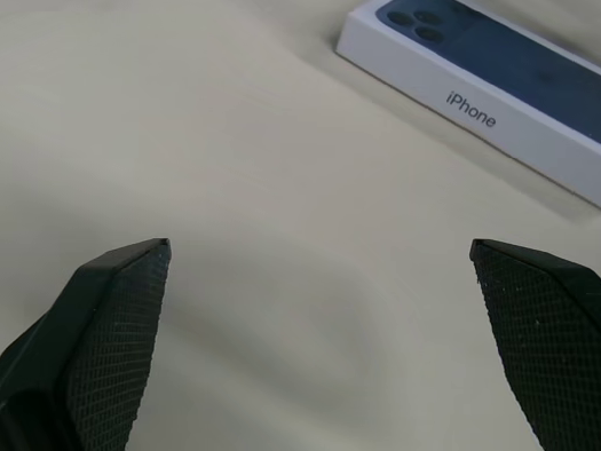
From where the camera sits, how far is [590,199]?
0.248m

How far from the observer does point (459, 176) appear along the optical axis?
0.241 meters

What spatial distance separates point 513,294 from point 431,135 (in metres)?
0.183

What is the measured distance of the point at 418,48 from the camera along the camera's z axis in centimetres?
24.8

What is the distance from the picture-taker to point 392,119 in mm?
256

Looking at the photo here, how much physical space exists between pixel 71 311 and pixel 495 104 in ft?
0.776

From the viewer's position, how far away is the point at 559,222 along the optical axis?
0.790 ft

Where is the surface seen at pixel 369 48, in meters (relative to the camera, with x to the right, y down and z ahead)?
(0.040, -0.104, 0.260)

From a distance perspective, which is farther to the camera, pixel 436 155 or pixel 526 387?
pixel 436 155

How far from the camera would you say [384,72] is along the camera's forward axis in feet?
0.866

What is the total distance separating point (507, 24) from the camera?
29.2 cm

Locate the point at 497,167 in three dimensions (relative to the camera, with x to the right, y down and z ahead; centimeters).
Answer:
(11.0, -3.3, 25.4)

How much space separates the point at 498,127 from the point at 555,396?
7.95 inches

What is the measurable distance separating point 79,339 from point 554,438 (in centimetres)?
7.6

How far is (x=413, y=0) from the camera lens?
0.280 metres

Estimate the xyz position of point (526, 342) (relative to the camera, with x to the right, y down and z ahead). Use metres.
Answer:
(0.041, 0.021, 0.083)

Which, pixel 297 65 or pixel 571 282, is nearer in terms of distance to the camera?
pixel 571 282

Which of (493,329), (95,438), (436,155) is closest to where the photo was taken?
(95,438)

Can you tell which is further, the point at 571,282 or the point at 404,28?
the point at 404,28

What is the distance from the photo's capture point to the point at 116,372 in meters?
0.069

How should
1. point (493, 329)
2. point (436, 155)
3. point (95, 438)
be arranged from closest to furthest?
1. point (95, 438)
2. point (493, 329)
3. point (436, 155)

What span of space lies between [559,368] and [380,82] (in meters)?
0.228
